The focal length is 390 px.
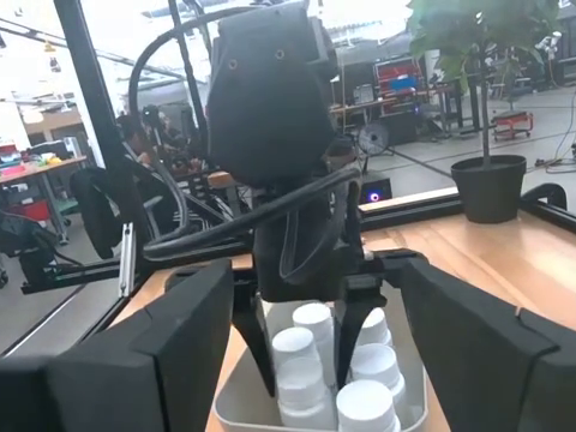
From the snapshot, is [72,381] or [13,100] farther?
[13,100]

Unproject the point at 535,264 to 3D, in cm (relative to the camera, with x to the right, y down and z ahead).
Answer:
(32.9, 6.4, 51.3)

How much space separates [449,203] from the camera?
0.767 m

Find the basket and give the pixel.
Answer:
[245, 402]

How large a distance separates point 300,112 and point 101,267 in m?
0.769

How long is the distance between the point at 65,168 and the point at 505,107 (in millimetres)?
5305

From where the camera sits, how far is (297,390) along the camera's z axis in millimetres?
275

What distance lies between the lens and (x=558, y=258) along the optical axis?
1.703ft

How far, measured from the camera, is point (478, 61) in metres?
0.605

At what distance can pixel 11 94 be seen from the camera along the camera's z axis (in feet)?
13.681

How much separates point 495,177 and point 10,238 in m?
0.916

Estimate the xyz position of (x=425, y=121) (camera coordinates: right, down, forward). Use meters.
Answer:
(1.709, -1.172, 4.839)

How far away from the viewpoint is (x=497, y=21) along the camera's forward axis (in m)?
0.553

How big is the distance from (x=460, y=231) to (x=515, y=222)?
9.2 centimetres

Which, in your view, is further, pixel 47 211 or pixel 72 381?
pixel 47 211

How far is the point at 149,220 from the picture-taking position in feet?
2.599

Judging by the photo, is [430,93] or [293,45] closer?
[293,45]

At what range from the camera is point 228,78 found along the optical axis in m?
0.191
